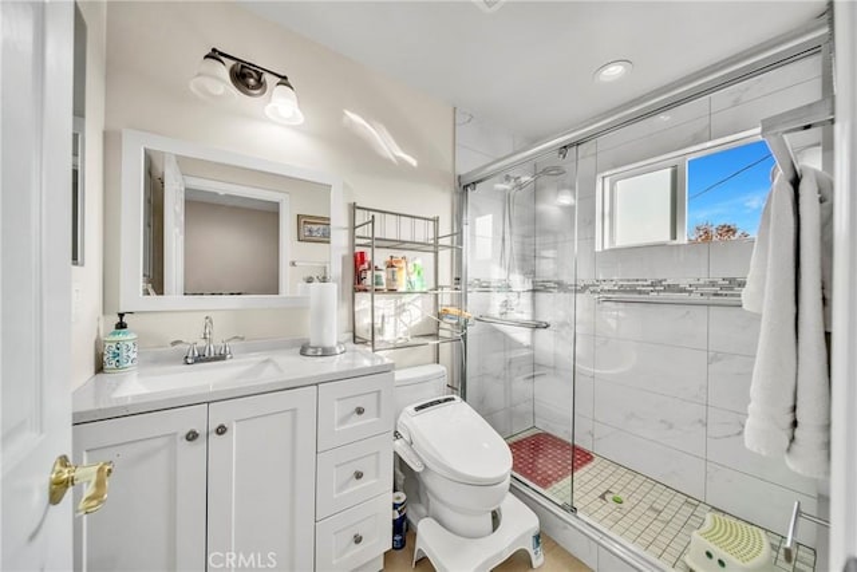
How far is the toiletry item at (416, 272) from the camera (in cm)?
184.1
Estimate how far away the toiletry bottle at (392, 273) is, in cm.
172.9
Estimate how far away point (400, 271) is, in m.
1.749
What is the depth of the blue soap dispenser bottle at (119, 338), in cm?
108.6
